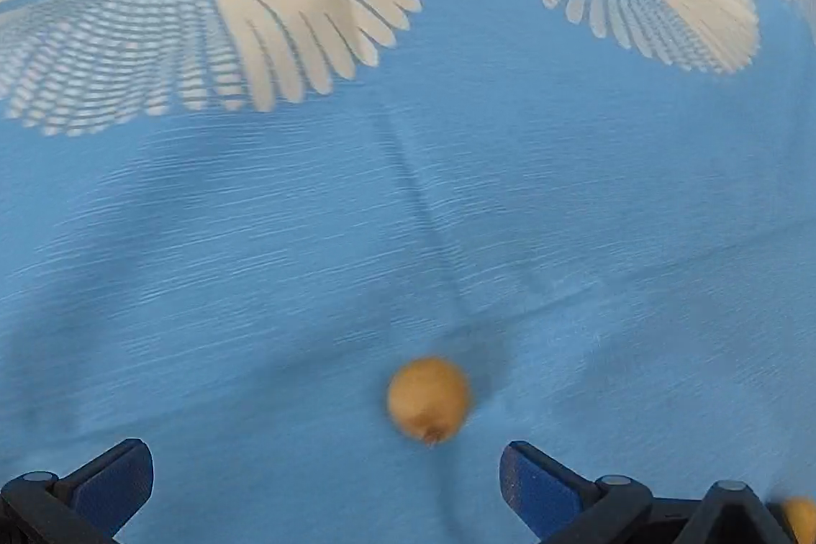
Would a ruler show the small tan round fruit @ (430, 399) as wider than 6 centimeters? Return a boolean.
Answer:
false
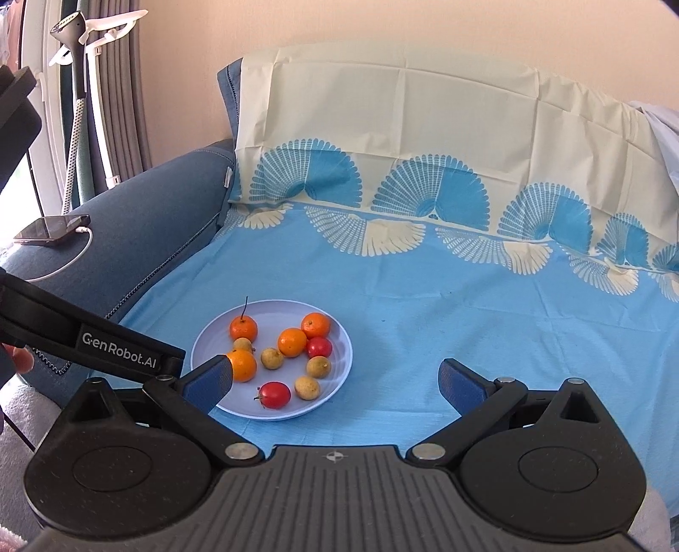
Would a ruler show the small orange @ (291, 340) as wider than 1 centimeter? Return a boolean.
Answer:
true
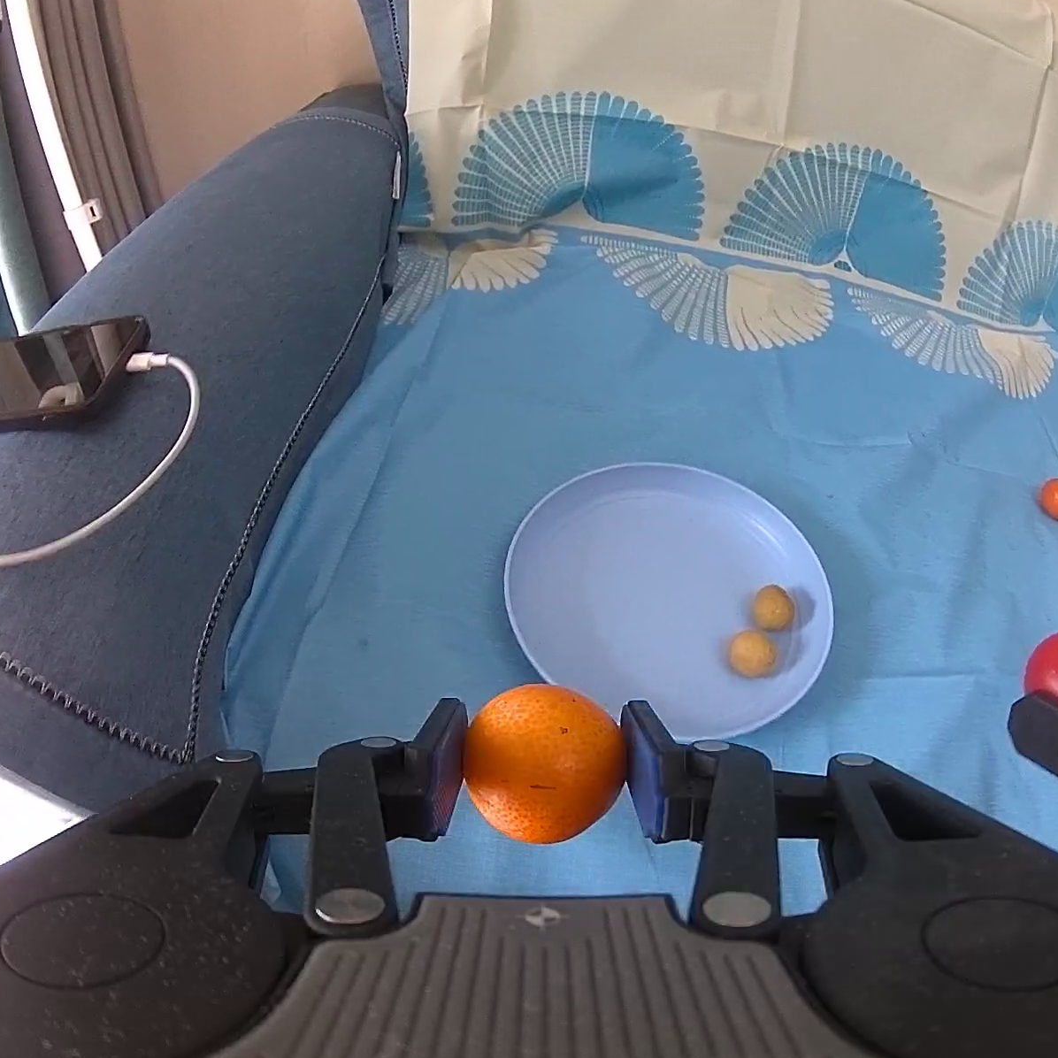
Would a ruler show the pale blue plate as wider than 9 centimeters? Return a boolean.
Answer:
true
